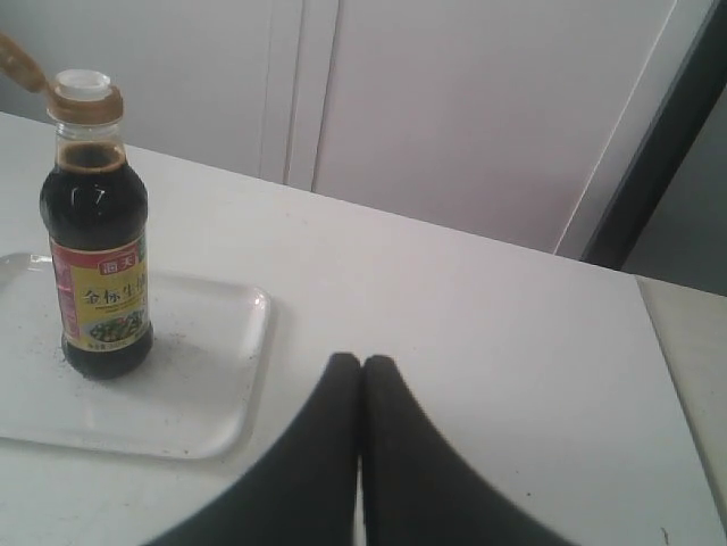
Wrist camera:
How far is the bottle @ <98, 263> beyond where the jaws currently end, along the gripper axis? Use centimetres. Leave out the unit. 25.4
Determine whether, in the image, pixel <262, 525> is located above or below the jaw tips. below
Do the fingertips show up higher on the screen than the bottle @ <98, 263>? no
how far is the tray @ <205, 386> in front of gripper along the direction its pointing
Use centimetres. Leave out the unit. 29.4
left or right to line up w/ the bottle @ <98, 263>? left
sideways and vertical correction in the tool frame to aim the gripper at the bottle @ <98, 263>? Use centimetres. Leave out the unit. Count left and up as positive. [+17.5, -7.0]
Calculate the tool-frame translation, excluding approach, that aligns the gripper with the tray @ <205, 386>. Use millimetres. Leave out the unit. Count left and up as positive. [+125, -195]
